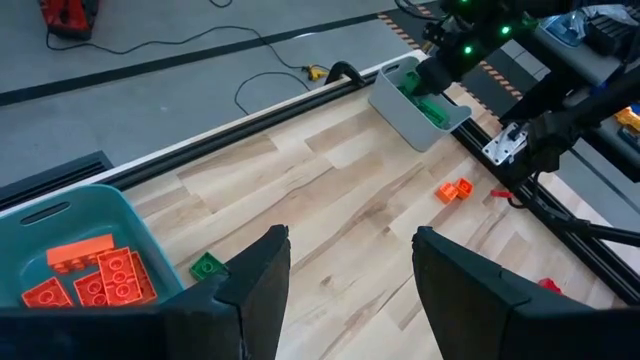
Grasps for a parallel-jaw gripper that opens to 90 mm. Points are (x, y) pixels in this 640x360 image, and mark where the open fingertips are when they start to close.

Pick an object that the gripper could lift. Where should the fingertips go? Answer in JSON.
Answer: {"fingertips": [[444, 177], [459, 207]]}

